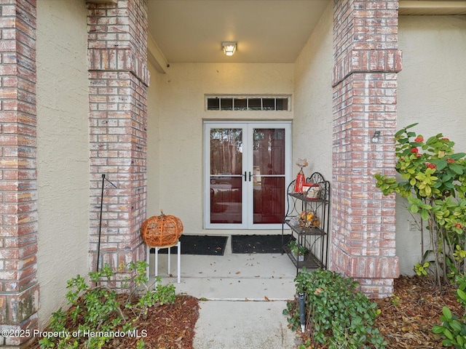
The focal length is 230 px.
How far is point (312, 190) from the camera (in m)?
2.674
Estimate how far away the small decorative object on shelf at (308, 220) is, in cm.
277.7
